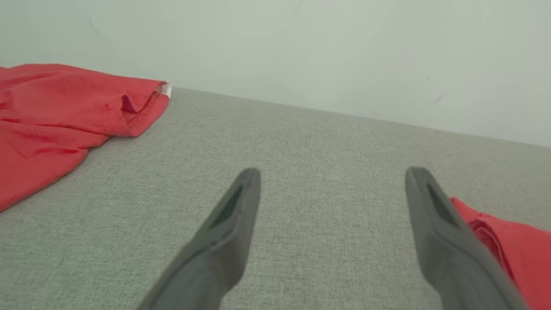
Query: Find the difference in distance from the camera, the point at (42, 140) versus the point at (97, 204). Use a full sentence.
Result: Compared with the point at (97, 204), the point at (42, 140) is farther from the lens by 0.042 metres.
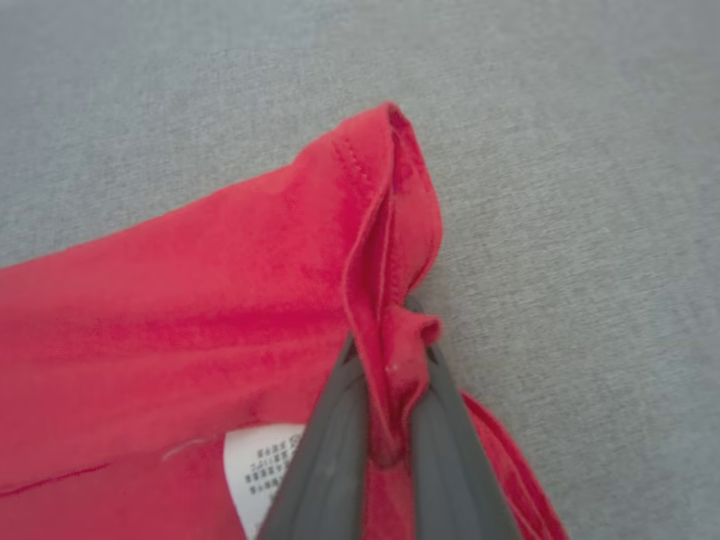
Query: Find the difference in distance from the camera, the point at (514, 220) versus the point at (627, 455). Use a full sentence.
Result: Compared with the point at (627, 455), the point at (514, 220) is farther from the lens by 0.033 metres.
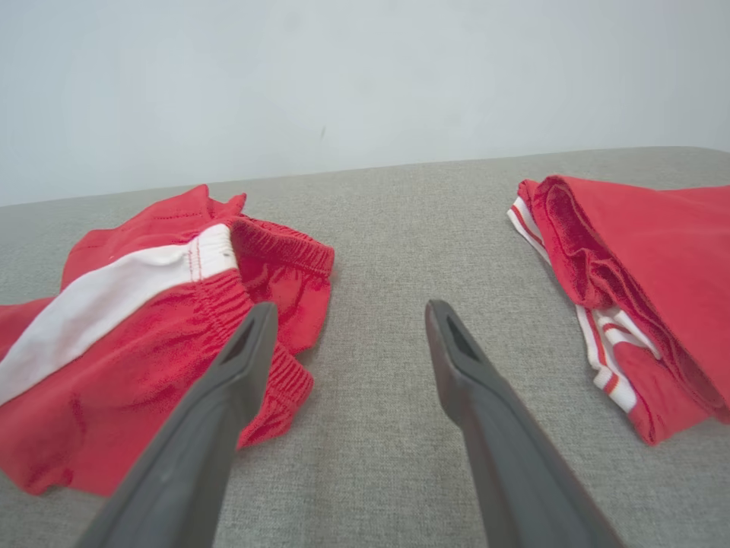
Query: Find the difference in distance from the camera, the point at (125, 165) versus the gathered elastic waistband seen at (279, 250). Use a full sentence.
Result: Compared with the gathered elastic waistband seen at (279, 250), the point at (125, 165) is farther from the lens by 0.395 metres.
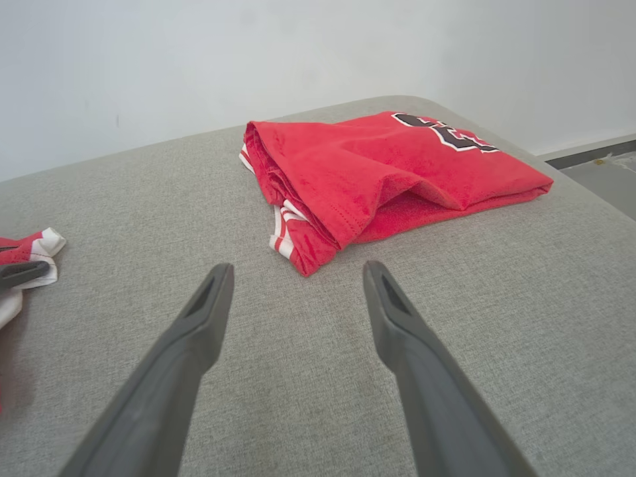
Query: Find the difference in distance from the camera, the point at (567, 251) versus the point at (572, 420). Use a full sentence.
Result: Compared with the point at (572, 420), the point at (567, 251) is farther from the lens by 0.075 metres.
